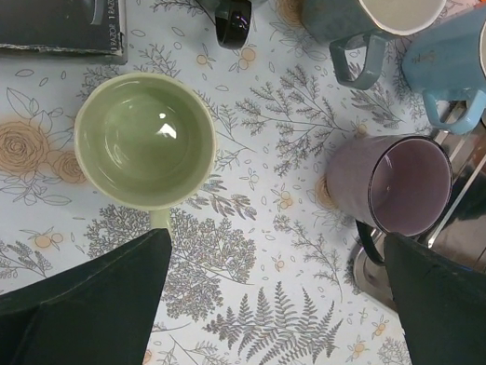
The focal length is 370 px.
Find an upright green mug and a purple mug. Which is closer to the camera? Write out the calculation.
Upright green mug: at (145, 141), depth: about 31.0 cm
Purple mug: at (399, 183), depth: about 38.0 cm
Comparison: 31.0 < 38.0
Closer: upright green mug
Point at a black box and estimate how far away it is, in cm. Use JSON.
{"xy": [54, 9], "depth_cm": 23.3}
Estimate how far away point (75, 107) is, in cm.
29.1
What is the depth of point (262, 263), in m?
0.37
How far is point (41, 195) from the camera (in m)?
0.29
